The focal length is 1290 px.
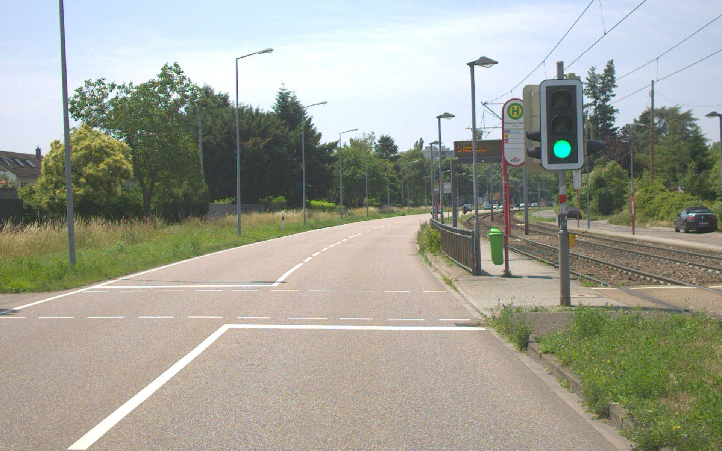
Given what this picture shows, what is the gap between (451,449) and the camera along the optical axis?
8.20m

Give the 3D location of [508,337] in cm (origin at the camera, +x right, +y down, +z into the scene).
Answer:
(178, 138, 1533)

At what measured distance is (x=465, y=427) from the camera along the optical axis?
29.5 ft

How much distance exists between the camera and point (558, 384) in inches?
442

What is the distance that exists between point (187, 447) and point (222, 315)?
9953 mm

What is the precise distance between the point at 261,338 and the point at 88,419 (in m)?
5.90

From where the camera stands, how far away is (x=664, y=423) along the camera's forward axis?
330 inches

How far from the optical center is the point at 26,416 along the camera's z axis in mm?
9403

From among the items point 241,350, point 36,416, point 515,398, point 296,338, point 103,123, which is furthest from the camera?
point 103,123

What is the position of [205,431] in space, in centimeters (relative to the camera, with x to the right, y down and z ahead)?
(-102, 140, 865)

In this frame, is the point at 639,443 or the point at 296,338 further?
the point at 296,338

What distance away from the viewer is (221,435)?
8.65m

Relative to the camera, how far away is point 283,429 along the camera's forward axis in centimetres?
890

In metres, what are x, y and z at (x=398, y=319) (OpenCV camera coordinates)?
(0.55, 1.35, 17.81)

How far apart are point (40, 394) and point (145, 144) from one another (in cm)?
6902

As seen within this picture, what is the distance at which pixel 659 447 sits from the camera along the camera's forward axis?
7.70 meters

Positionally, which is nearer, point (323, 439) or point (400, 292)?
point (323, 439)

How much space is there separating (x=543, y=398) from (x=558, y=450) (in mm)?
2249

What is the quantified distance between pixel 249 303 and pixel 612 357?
36.3 feet

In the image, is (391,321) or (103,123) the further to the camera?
(103,123)

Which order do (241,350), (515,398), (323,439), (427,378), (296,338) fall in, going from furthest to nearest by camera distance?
1. (296,338)
2. (241,350)
3. (427,378)
4. (515,398)
5. (323,439)

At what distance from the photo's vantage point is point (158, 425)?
351 inches

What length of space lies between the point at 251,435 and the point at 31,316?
10279 millimetres
